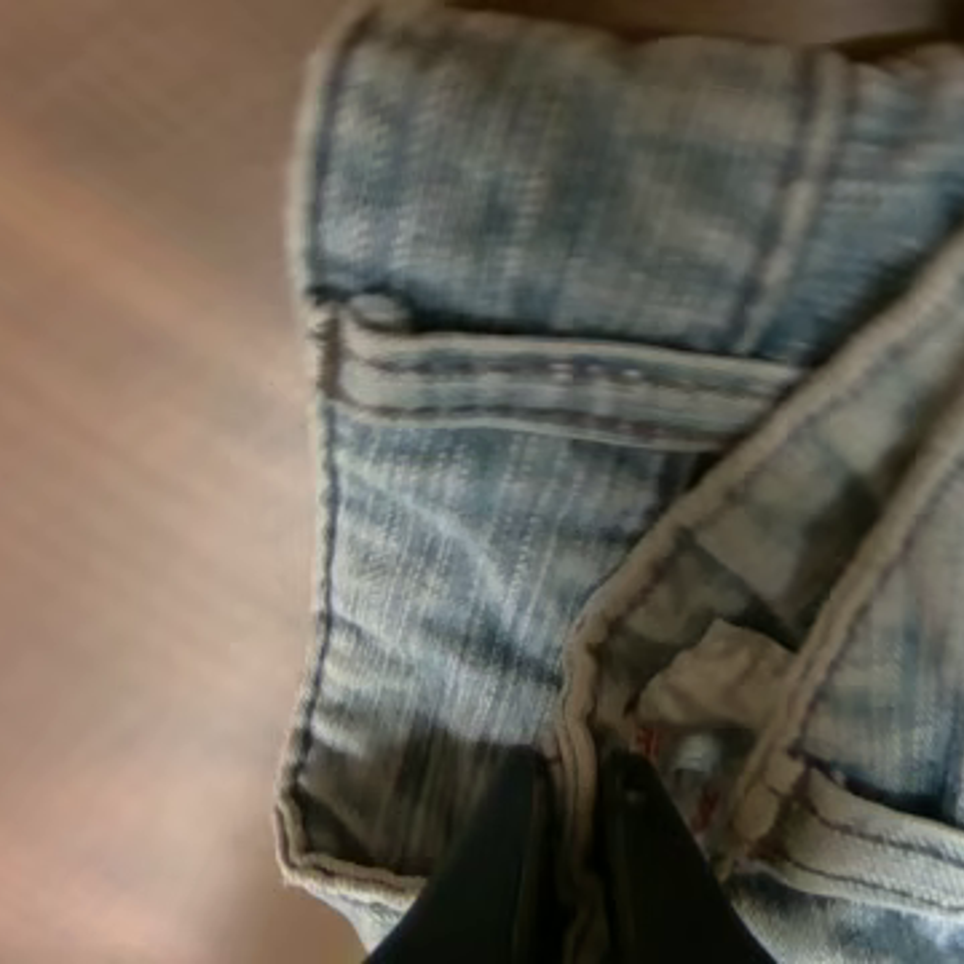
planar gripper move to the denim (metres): 0.03 right and 0.04 up
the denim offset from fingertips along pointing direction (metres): 0.02
